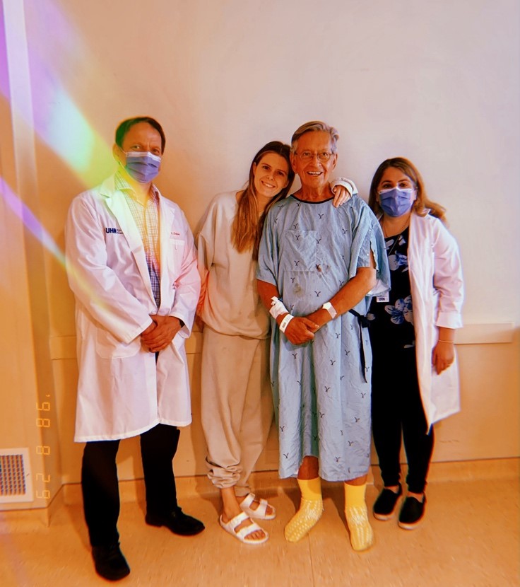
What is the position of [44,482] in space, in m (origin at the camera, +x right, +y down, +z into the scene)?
(-0.95, 0.83, 1.90)

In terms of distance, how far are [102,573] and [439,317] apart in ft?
5.43

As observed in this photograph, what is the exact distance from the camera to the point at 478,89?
2.00m

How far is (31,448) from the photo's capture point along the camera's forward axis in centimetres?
187

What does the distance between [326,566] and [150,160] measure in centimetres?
167

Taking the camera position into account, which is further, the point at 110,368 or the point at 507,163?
the point at 507,163

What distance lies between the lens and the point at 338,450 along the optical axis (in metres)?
1.70

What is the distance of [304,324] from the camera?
1624mm

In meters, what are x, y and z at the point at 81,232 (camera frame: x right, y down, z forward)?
(-0.65, -0.22, 1.58)

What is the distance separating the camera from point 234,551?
172 centimetres

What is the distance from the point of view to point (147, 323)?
1.61 m

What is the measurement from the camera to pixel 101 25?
185 cm

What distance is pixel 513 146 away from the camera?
205 cm

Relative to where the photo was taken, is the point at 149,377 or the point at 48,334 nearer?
the point at 149,377

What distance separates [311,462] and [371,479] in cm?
50

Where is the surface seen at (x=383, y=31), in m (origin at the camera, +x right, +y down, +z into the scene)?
(0.55, -1.17, 1.94)

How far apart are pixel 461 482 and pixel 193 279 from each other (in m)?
1.67

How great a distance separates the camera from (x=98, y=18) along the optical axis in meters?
1.85

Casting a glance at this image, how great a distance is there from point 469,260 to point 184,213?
138 centimetres

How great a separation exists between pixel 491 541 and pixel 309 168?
65.6 inches
